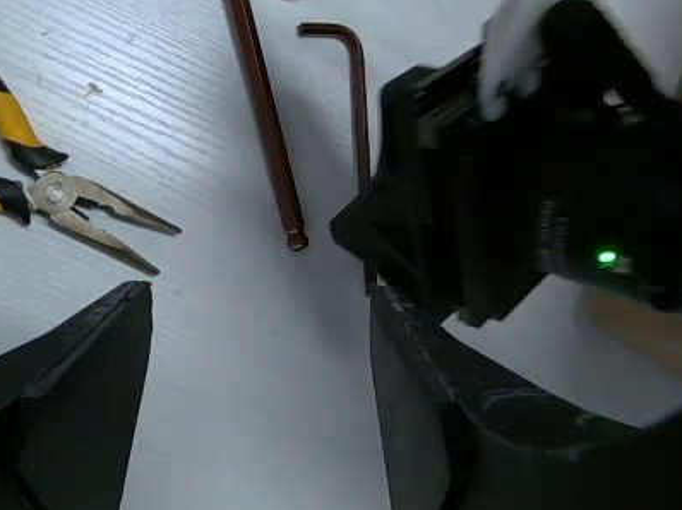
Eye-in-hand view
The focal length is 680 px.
> You're trying to reach the yellow-handled pliers near (57, 192). Move left or right?
For the yellow-handled pliers near (57, 192), it's left.
> How far ahead of the fingertips is the yellow-handled pliers near (57, 192), measured along the gripper's pointing direction in centimeters?
Approx. 12 centimetres.
